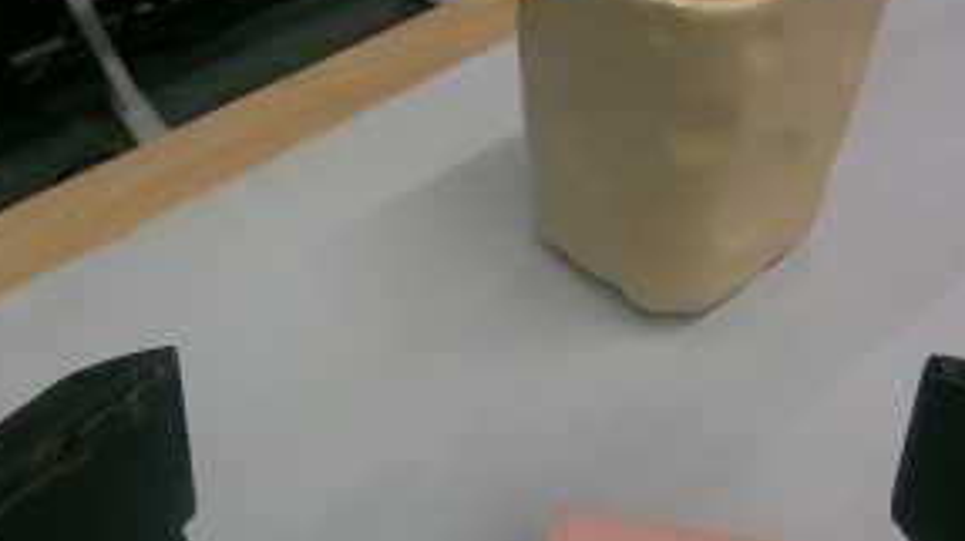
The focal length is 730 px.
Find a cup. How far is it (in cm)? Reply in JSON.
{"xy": [687, 115], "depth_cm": 18.5}
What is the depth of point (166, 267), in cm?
29.9
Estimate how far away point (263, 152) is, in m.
0.375
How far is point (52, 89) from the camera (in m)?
1.671
